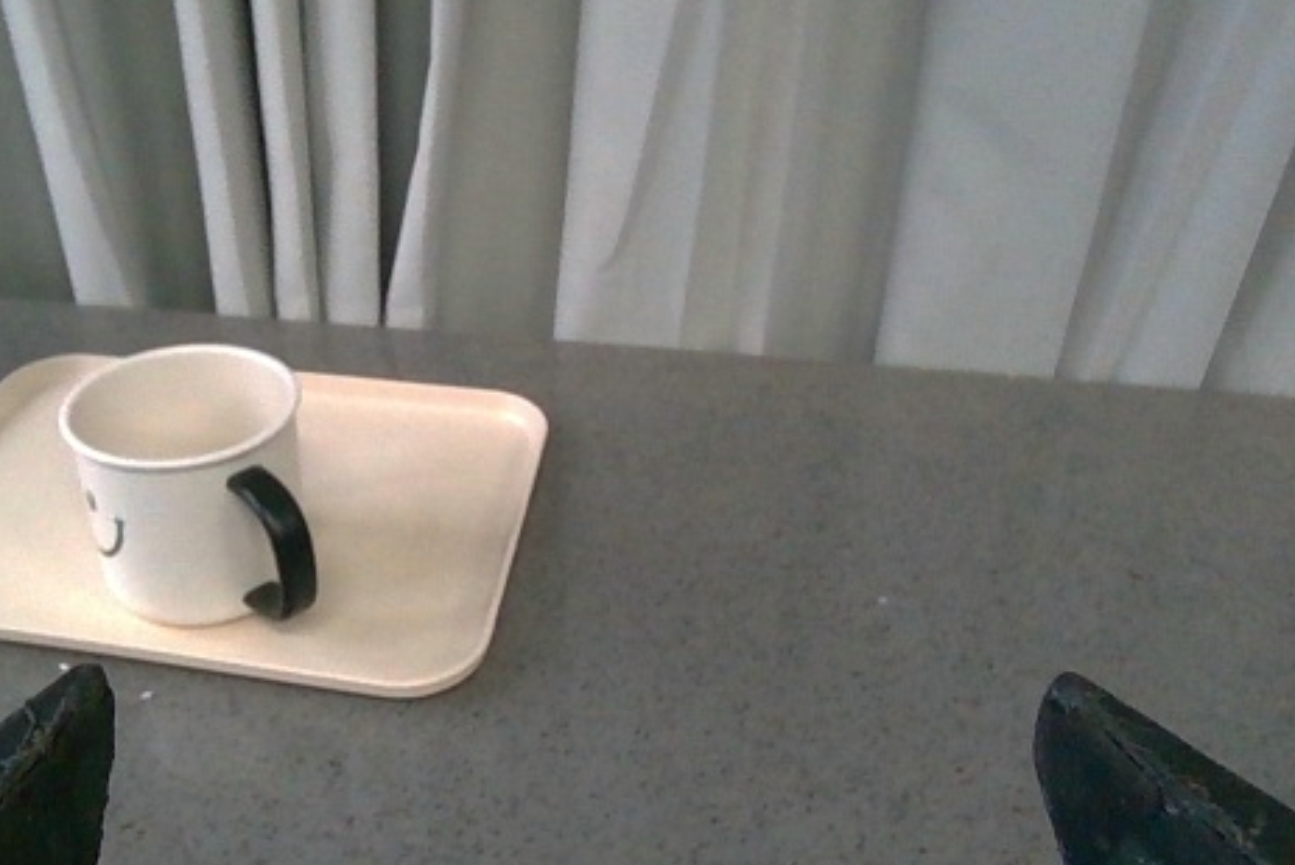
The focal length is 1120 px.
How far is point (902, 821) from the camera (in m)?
0.384
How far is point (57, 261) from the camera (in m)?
0.764
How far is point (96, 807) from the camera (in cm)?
9.5
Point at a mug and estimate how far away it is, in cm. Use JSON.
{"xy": [180, 482], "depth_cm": 42.1}
